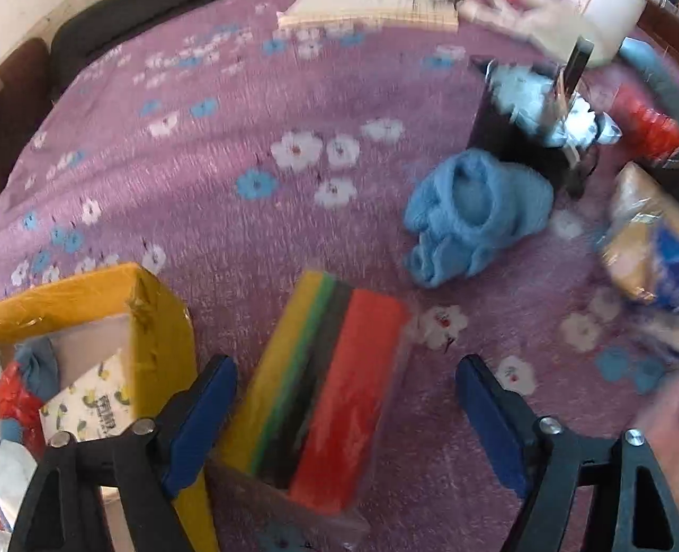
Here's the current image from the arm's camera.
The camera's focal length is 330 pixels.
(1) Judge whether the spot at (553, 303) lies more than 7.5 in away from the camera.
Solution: no
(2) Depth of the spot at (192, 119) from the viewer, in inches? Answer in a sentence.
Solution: The depth of the spot at (192, 119) is 7.8 in.
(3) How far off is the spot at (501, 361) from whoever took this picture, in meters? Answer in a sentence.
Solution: In this image, the depth of the spot at (501, 361) is roughly 0.116 m.
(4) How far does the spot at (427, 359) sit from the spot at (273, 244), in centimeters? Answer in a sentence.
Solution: The straight-line distance between the spot at (273, 244) and the spot at (427, 359) is 8.5 cm.
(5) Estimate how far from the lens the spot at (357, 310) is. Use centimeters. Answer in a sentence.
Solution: The distance between the lens and the spot at (357, 310) is 11.2 cm.
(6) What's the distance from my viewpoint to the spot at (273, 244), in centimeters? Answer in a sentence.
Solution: Relative to the camera, the spot at (273, 244) sits at a depth of 14.9 cm.
